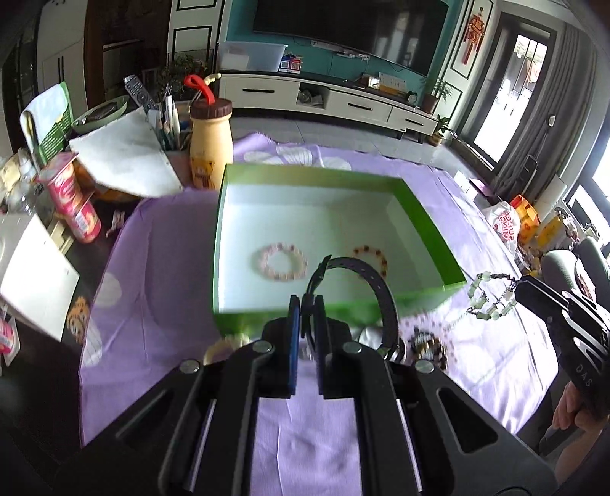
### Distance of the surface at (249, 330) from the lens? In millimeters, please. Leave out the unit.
193

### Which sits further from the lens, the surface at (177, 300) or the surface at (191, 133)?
surface at (191, 133)

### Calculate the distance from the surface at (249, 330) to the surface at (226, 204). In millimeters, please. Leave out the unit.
190

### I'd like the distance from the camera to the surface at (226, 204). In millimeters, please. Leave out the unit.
316

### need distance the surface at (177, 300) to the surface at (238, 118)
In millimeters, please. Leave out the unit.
1764

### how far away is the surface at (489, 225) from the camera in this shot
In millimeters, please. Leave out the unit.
487

